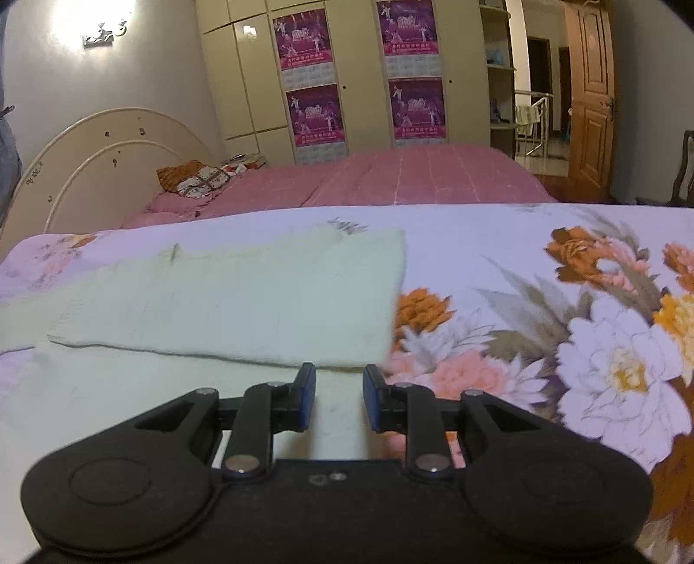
1. Does this frame include the floral bedsheet? Answer yes or no.
yes
2. Find a pink cover. Give the pixel, then the depth in centimetres.
(412, 178), 127.3 centimeters
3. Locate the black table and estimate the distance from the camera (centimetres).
I don't see a black table.
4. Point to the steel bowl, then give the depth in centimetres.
There isn't a steel bowl in this view.
5. Under 17 centimeters from the camera, the pale green cloth at (243, 300)? Answer yes or no.
no
6. From the camera, how far is the spot at pixel (332, 73)?
196.1 centimeters from the camera.
7. Locate the cream headboard and estimate the distance from the camera (centimetres).
(99, 161), 115.2 centimeters
8. From the spot at pixel (155, 403), how far is the spot at pixel (171, 58)?
They're about 241.7 centimeters apart.
